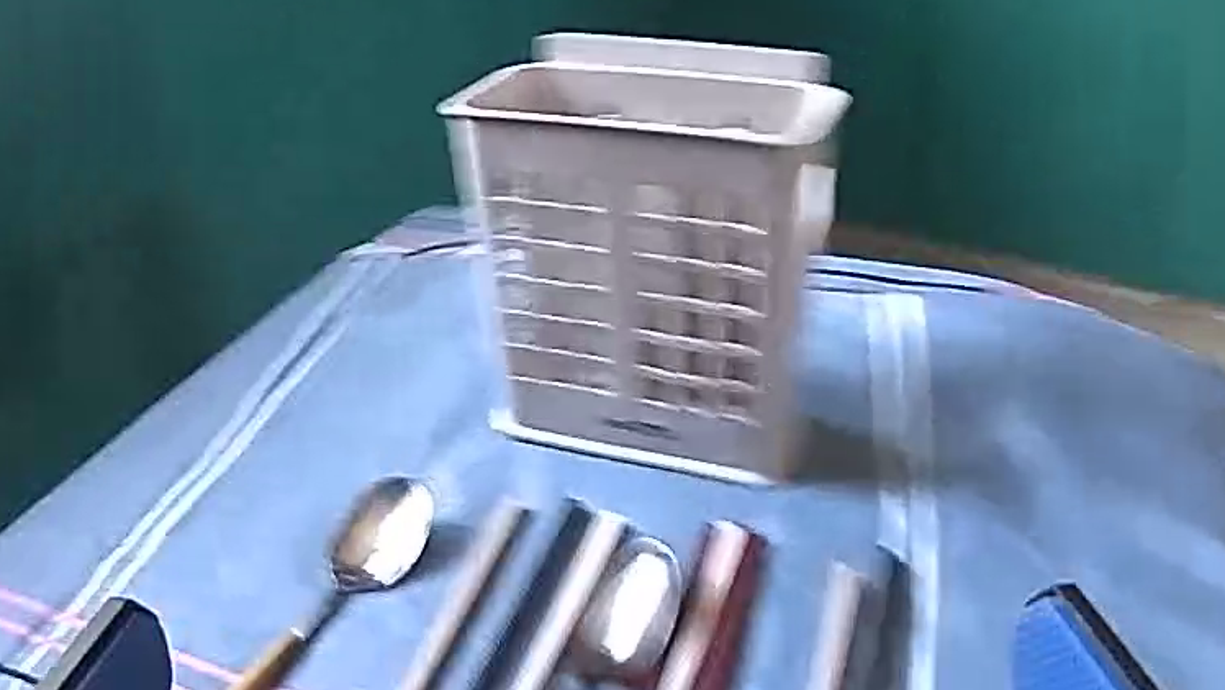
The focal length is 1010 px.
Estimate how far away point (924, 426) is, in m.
0.446
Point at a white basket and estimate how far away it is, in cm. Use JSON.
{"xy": [652, 194], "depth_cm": 36.9}
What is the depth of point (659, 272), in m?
0.386
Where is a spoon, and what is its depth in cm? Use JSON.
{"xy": [379, 541], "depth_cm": 38.4}
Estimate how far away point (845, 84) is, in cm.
160.6
